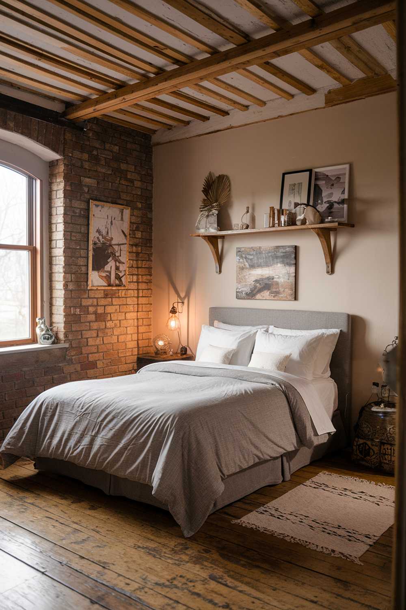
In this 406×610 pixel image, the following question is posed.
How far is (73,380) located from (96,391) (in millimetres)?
1528

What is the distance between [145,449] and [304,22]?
271 centimetres

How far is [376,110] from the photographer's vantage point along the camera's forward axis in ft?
14.1

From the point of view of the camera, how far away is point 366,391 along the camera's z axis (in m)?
4.46

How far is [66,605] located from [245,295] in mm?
3356

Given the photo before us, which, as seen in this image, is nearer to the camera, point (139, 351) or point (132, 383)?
point (132, 383)

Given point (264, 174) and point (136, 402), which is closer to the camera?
point (136, 402)

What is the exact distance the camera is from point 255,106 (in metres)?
5.00

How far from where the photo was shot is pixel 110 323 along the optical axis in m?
5.46

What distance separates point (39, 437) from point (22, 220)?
2.19 meters

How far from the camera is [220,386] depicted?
3.78 metres

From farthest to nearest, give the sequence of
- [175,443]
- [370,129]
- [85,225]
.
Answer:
[85,225]
[370,129]
[175,443]

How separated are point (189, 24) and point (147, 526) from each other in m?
3.06

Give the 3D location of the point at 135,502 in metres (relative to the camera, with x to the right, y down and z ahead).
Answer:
(-0.43, 1.26, 3.42)

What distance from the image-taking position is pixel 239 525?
10.1 feet

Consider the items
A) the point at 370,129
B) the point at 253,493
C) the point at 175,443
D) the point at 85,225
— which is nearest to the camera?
the point at 175,443

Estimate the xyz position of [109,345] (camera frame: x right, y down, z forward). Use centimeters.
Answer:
(-94, 41, 544)

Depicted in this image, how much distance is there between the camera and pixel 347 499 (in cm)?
348

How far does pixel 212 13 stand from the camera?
3.28 metres

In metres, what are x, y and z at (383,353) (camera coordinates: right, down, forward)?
(1.45, 0.39, 4.31)

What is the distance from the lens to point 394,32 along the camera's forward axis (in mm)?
3473

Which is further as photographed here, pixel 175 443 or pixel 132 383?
pixel 132 383

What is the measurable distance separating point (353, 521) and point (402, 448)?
2360 mm
